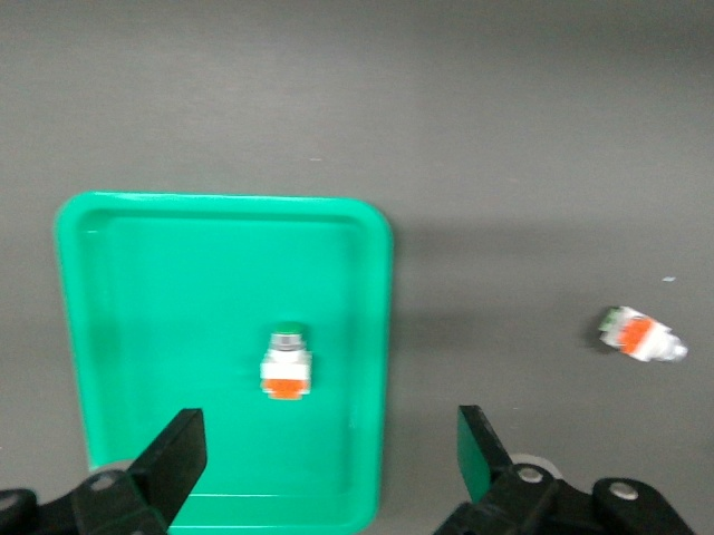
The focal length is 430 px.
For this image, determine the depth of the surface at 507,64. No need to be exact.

About 34 centimetres

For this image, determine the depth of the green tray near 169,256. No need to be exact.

About 37 centimetres

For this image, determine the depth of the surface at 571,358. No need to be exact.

About 41 centimetres

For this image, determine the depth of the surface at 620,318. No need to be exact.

About 39 centimetres

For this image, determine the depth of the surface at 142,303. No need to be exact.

About 38 centimetres

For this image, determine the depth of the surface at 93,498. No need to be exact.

About 10 centimetres

